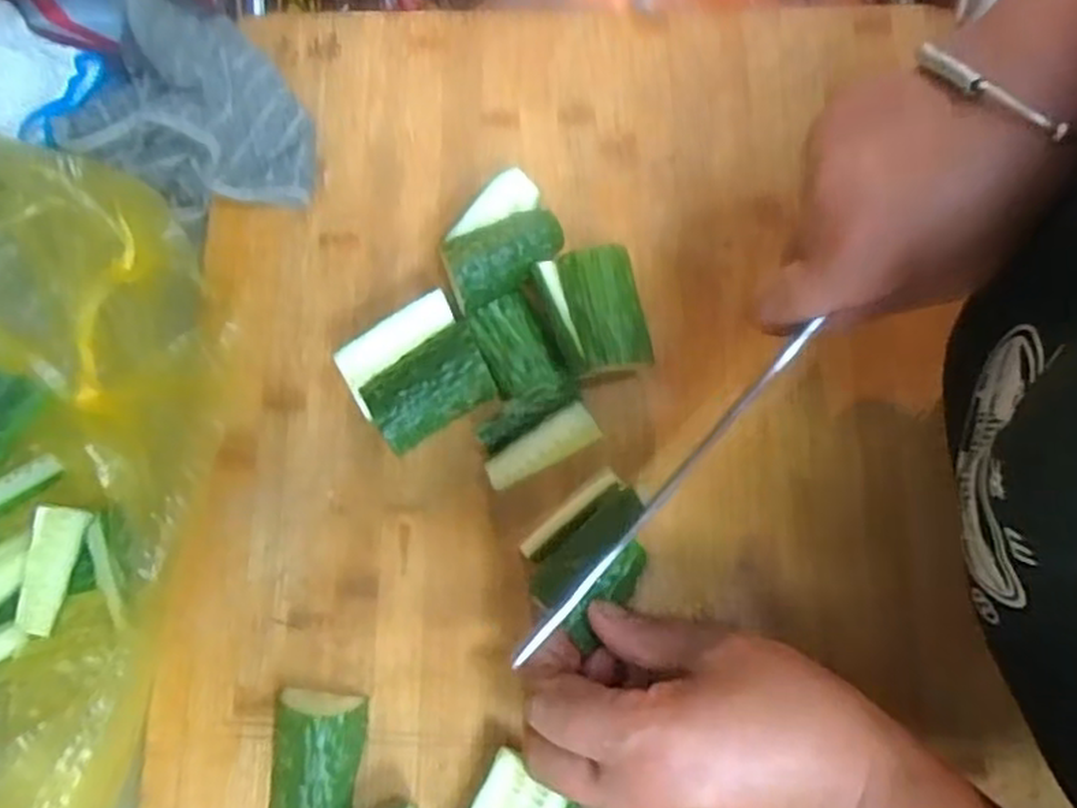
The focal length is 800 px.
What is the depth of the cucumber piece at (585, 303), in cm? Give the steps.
Edges: (576, 249), (611, 377)
Physical span ≈ 6.2 cm
Apparent span = sqrt((611 - 576)^2 + (377 - 249)^2) = 133 px
Depth = focal length * physical span / apparent span = 800 * 6.2 / 133 = 37.3 cm
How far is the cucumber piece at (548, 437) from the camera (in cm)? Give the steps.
Edges: (484, 467), (593, 414)
Physical span ≈ 5.6 cm
Apparent span = sqrt((593 - 484)^2 + (467 - 414)^2) = 121 px
Depth = focal length * physical span / apparent span = 800 * 5.6 / 121 = 37.0 cm
